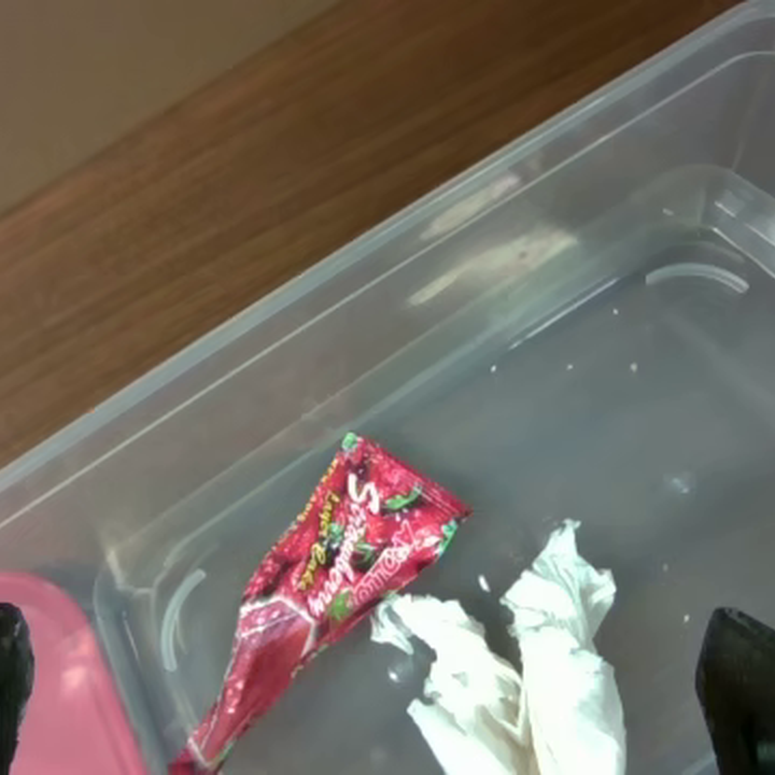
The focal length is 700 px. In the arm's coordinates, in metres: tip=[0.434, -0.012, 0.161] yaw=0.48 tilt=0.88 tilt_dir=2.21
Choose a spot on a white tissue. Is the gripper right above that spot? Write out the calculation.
White tissue: at (468, 713)
Spot straight below the gripper: (448, 684)
Error right in the image: about 0.006 m
Error up in the image: about -0.009 m
Image right, in the arm's axes = (cos(yaw), sin(yaw)) = (cos(0.48), sin(0.48)) = (0.887, 0.462)
Image up, in the arm's axes = (-sin(yaw), cos(yaw)) = (-0.462, 0.887)
Move = error right * image right + error up * image up = 0.006 * (0.887, 0.462) + (-0.009) * (-0.462, 0.887) = (0.009, -0.005) m
New position = tip + move = (0.434, -0.012) + (0.009, -0.005) = (0.443, -0.017) m
Length of the move = sqrt(0.009^2 + (-0.005)^2) = 0.010 m
Lined up (within 0.02 m)? 0.010 < 0.02, so yes
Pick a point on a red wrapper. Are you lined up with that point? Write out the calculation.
Red wrapper: at (373, 528)
Spot straight below the gripper: (448, 684)
Error right in the image: about -0.026 m
Error up in the image: about 0.053 m
Image right, in the arm's axes = (cos(yaw), sin(yaw)) = (cos(0.48), sin(0.48)) = (0.887, 0.462)
Image up, in the arm's axes = (-sin(yaw), cos(yaw)) = (-0.462, 0.887)
Move = error right * image right + error up * image up = -0.026 * (0.887, 0.462) + 0.053 * (-0.462, 0.887) = (-0.048, 0.035) m
New position = tip + move = (0.434, -0.012) + (-0.048, 0.035) = (0.386, 0.023) m
Length of the move = sqrt((-0.048)^2 + 0.035^2) = 0.059 m
Lined up (within 0.02 m)? 0.059 >= 0.02, so no
